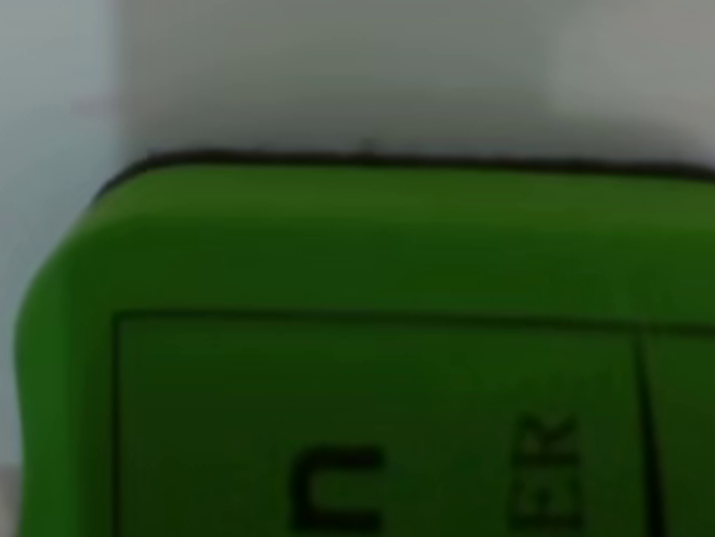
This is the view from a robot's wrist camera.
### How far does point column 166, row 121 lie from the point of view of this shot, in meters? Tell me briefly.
Along the camera's viewing axis, point column 166, row 121 is 0.106 meters out.

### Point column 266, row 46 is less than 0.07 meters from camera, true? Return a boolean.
false

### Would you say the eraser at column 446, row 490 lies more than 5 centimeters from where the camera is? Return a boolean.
true

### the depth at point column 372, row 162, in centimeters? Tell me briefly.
Looking through the camera, point column 372, row 162 is about 10.7 centimeters away.

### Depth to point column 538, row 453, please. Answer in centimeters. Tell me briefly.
Along the camera's viewing axis, point column 538, row 453 is 9.1 centimeters out.

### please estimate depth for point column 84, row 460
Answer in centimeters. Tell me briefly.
Point column 84, row 460 is at a depth of 9.1 centimeters.

